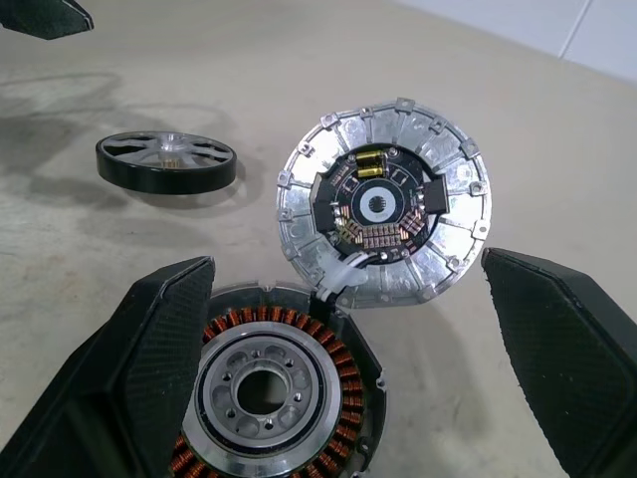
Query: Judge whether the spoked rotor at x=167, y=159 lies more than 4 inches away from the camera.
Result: Yes
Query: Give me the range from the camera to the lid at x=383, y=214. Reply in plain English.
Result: 5.5 inches from the camera.
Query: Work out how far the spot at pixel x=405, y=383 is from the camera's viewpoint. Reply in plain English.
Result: Roughly 6.5 inches.
